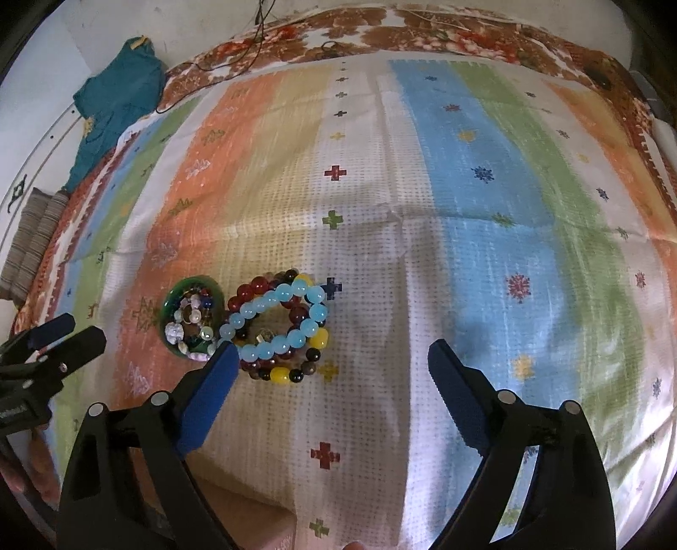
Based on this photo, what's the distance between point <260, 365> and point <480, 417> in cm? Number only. 14.2
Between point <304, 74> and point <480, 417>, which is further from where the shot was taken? point <304, 74>
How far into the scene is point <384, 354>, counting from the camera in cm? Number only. 15.9
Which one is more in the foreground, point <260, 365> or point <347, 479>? point <347, 479>
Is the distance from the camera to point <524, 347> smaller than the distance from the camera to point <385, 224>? yes
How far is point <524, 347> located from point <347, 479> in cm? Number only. 14.9
